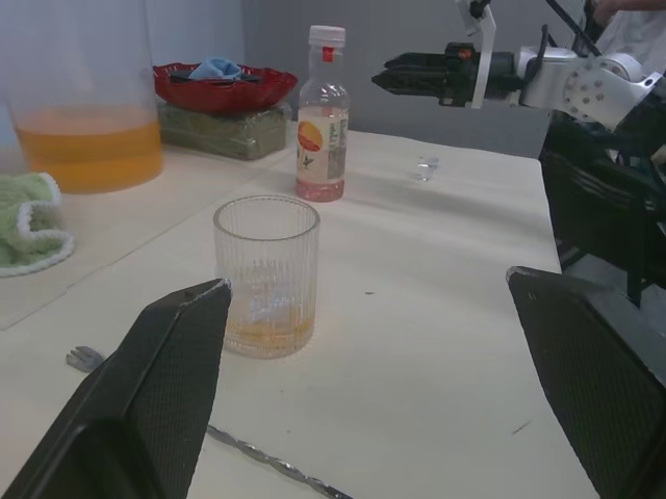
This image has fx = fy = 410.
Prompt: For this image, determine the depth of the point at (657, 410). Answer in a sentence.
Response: That's 5.8 cm.

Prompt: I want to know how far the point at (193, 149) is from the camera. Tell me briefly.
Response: Around 65.9 cm.

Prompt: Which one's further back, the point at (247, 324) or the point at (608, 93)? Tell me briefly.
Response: Probably the point at (608, 93).

